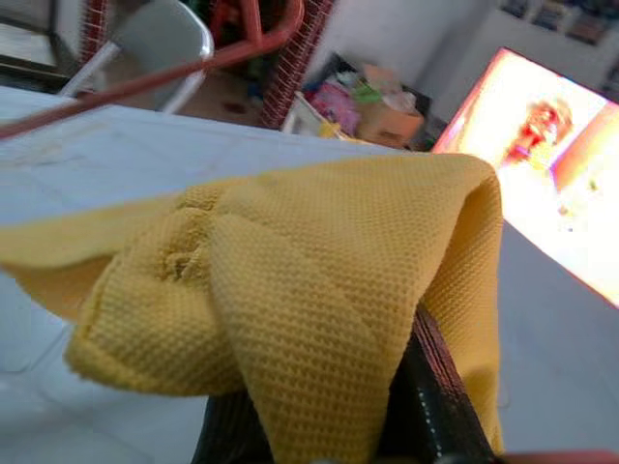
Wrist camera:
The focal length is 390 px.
[request] Next: the point at (157, 142) or the shirt at (291, 280), which is closer to the camera?
[reply] the shirt at (291, 280)
[request] What's the distance to the point at (87, 149) from the camera position?
[reply] 32.3 centimeters
[request] Kindly provide the distance between the shirt at (291, 280) and the point at (170, 267).
[reply] 2.1 centimeters
[request] Kindly provide the distance between the point at (459, 199) and the point at (194, 248).
[reply] 5.3 centimeters
[request] does the point at (170, 267) sit further than 4.6 centimeters away from the lens
(yes/no)
[reply] yes
[request] What's the depth of the point at (459, 199) in this frame?
[reply] 7.9 centimeters
[request] Assess if the point at (457, 155) is at a larger distance from the camera than the point at (206, 291). (yes/no)
[reply] yes
